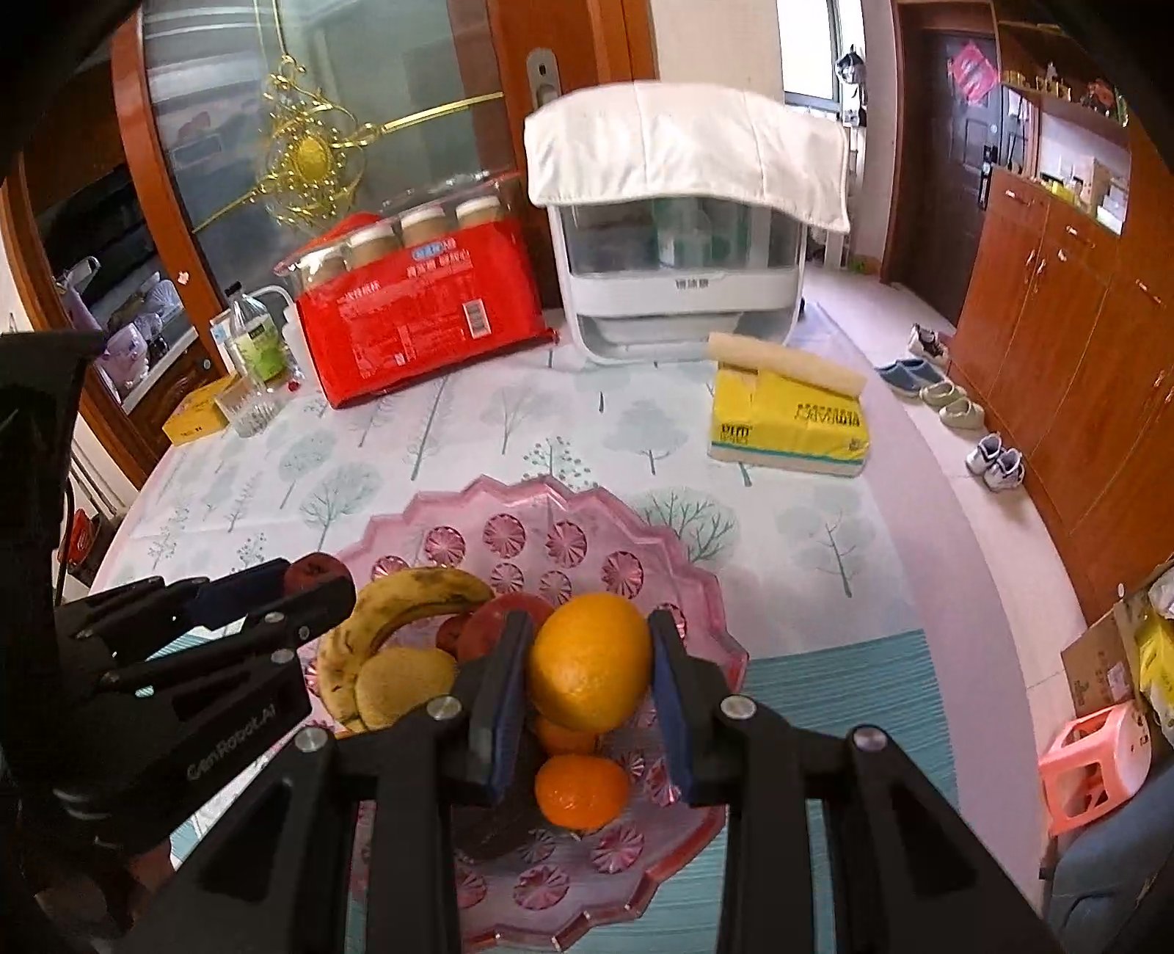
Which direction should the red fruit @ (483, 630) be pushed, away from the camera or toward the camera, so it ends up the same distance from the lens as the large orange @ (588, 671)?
toward the camera

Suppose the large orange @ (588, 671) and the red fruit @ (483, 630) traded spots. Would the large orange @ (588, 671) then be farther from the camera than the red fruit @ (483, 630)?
yes

